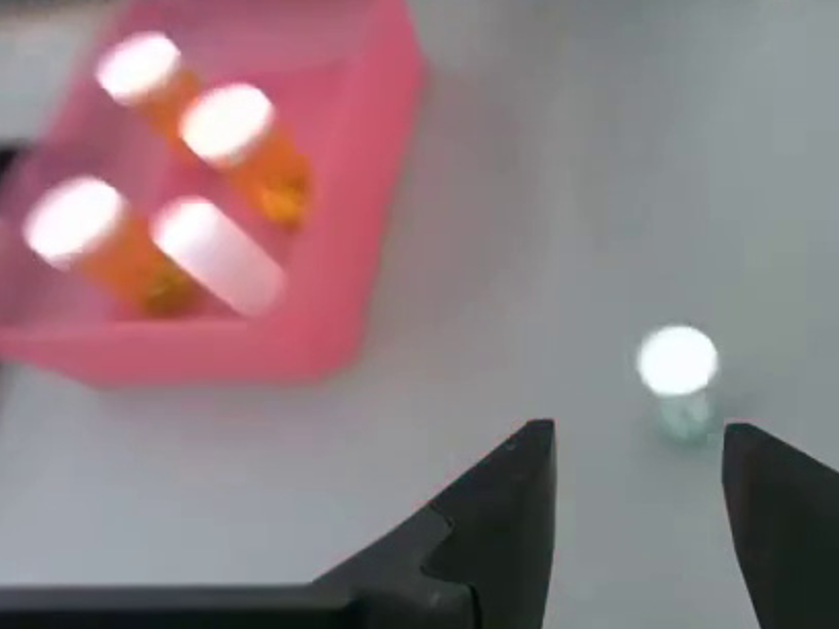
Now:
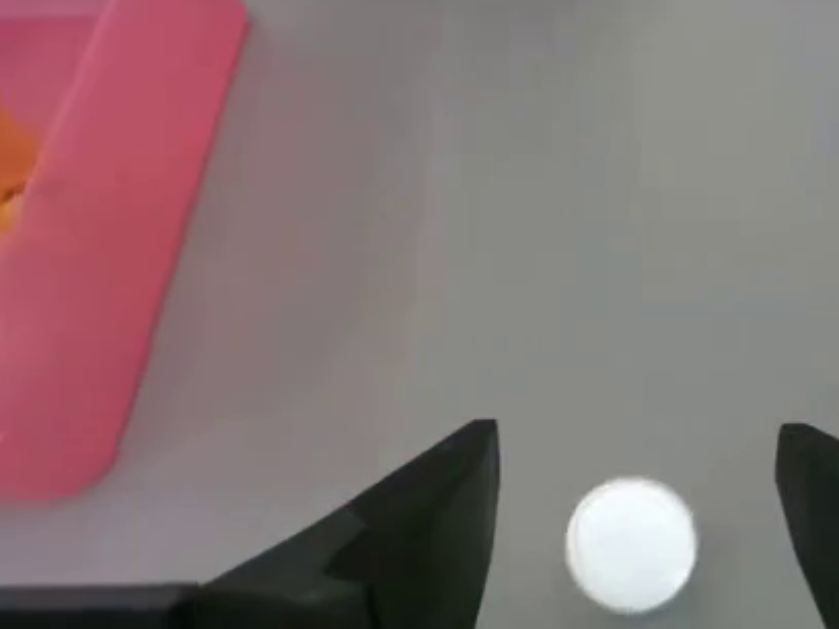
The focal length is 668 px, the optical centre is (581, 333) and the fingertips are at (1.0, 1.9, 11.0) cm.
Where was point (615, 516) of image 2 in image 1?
[667, 343]
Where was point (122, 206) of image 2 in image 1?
[356, 196]
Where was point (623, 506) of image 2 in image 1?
[675, 339]
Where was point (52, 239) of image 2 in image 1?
[327, 216]
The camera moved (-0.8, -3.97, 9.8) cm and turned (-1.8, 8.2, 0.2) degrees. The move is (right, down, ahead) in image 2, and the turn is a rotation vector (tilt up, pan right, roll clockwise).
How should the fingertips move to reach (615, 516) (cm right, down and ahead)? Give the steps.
Same point in image 1: (667, 343)
Lens distortion: small
With the camera's turn undone = (667, 343) rotated by (1.8, -8.2, -0.2) degrees = (571, 322)
Disparity in y = 322 − 516 = -194 px
Pixels from centre = 322 − 333 = -11 px
Depth = (focal length × move down − pixels from centre × move ahead) ÷ disparity = (668 × (-3.97) − (-11) × 9.8) ÷ (-194) = (-2651.96 − (-107.8)) ÷ (-194) = -2544.16 ÷ (-194) = 13.1 cm
Right of the camera = (x − centre x) × depth ÷ focal length = (615 − 581) × 13.1 ÷ 668 = 0.7 cm
Down from the camera = (y − centre y) × depth ÷ focal length = (516 − 333) × 13.1 ÷ 668 = 3.6 cm
Offset = (right, down, depth) − fingertips = (0.7, 3.6, 13.1) − (1.0, 1.9, 11.0) = (-0.3, 1.7, 2.1) cm
Between the fingers? no
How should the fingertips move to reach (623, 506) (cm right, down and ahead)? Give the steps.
Same point in image 1: (675, 339)
Lens distortion: small
With the camera's turn undone = (675, 339) rotated by (1.8, -8.2, -0.2) degrees = (579, 318)
Disparity in y = 318 − 506 = -188 px
Pixels from centre = 318 − 333 = -15 px
Depth = (focal length × move down − pixels from centre × move ahead) ÷ disparity = (668 × (-3.97) − (-15) × 9.8) ÷ (-188) = (-2651.96 − (-147)) ÷ (-188) = -2504.96 ÷ (-188) = 13.3 cm
Right of the camera = (x − centre x) × depth ÷ focal length = (623 − 581) × 13.3 ÷ 668 = 0.8 cm
Down from the camera = (y − centre y) × depth ÷ focal length = (506 − 333) × 13.3 ÷ 668 = 3.4 cm
Offset = (right, down, depth) − fingertips = (0.8, 3.4, 13.3) − (1.0, 1.9, 11.0) = (-0.2, 1.5, 2.3) cm
Between the fingers? no
